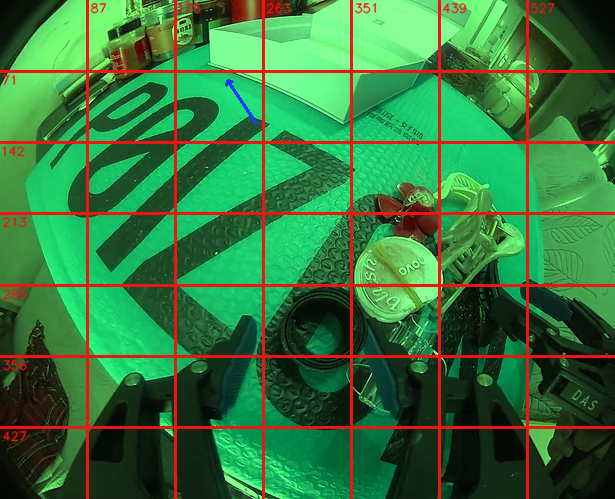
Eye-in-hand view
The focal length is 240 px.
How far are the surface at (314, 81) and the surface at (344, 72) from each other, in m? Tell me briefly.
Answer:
About 0.033 meters, straight-line.
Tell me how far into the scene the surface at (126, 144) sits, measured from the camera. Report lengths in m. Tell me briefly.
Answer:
About 0.153 meters.
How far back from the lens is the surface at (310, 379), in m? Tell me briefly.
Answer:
Estimated at 0.117 meters.
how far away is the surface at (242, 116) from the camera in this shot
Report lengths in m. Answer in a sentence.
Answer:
The depth is 0.182 meters.
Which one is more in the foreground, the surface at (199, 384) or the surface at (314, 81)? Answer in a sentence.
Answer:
Pretty sure it's the surface at (199, 384).
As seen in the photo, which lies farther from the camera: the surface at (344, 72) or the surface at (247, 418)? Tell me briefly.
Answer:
Looks like the surface at (344, 72).
